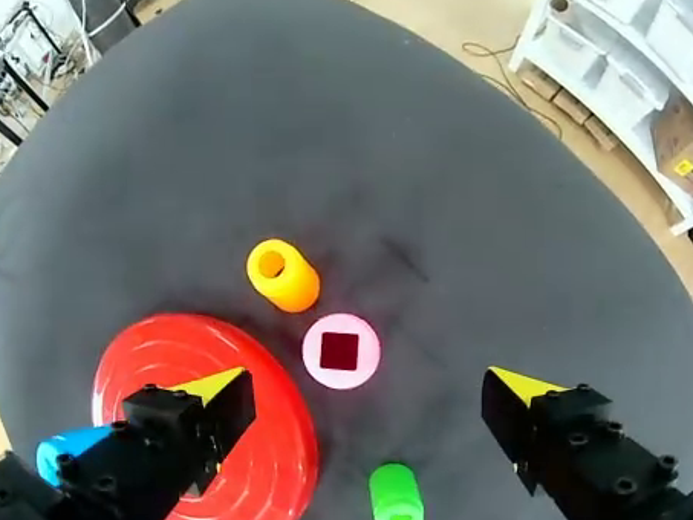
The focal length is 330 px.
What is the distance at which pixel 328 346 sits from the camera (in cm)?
14.1

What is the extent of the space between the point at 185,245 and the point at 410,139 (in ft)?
0.604

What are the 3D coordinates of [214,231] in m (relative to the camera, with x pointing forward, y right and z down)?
(0.219, -0.095, -0.020)

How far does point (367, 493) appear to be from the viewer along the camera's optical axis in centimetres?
16.4

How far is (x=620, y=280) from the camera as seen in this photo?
0.611 ft

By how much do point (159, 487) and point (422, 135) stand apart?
9.90 inches

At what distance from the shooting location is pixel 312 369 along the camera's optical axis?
0.139 m

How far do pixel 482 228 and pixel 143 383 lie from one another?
0.248 meters

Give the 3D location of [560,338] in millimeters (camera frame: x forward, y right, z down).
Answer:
(181, 144, 55)

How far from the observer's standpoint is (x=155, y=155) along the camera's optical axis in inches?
9.66

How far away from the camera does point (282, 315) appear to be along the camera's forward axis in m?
0.199

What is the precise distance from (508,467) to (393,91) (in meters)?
0.299

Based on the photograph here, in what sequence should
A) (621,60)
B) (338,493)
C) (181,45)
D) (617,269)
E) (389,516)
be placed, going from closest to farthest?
(389,516), (338,493), (617,269), (181,45), (621,60)

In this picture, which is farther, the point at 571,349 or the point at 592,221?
the point at 592,221

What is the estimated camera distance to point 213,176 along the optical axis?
0.762 feet

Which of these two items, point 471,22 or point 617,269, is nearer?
point 617,269

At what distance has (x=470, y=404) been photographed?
17.5 cm

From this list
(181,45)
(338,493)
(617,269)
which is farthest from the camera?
(181,45)

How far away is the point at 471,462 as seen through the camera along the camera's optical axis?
16.4 cm

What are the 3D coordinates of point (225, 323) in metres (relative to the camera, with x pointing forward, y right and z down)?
(0.192, -0.077, 0.039)

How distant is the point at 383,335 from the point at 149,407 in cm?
14.8

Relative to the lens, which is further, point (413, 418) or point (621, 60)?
point (621, 60)

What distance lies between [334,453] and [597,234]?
24.9 centimetres
